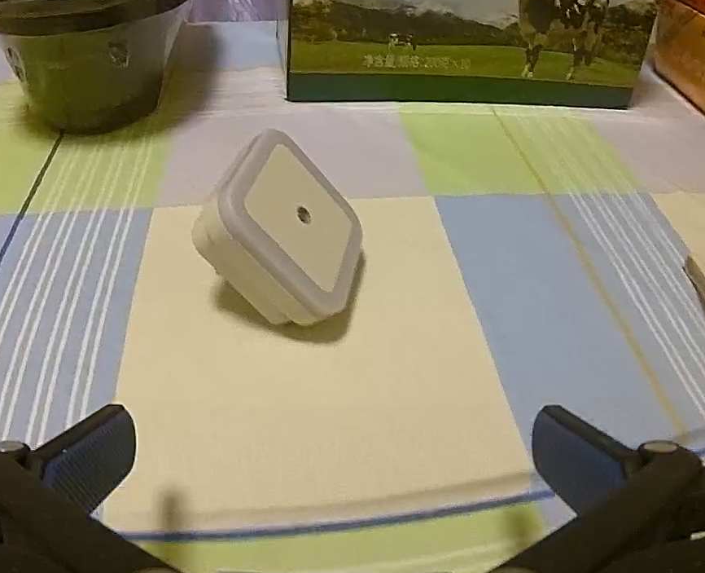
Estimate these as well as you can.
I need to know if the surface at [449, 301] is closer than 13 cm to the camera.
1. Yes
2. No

2

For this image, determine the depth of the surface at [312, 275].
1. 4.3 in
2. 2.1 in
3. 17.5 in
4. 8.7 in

4

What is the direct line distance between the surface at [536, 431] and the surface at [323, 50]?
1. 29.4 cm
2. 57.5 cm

1

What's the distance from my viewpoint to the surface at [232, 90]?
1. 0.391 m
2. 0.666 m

1

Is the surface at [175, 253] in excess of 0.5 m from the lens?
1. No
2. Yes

1

